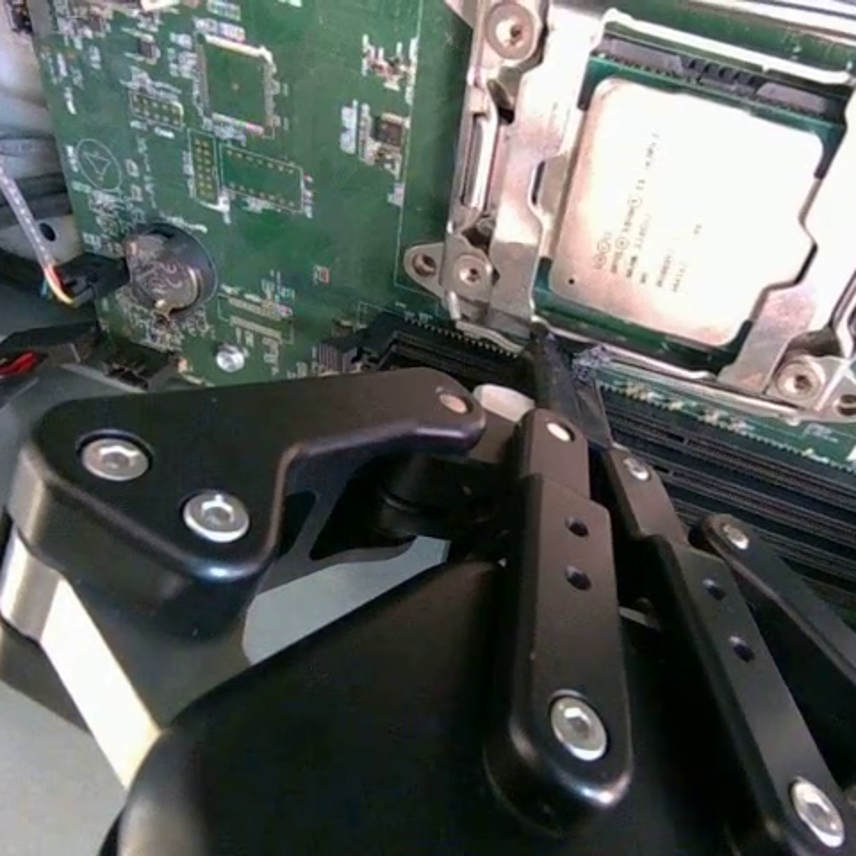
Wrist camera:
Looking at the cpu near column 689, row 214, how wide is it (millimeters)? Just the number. 43
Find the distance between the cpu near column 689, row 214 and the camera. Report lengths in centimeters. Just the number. 12.4
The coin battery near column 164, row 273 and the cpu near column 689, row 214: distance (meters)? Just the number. 0.126
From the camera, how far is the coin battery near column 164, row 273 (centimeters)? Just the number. 17.3
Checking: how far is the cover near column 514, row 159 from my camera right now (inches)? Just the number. 5.0
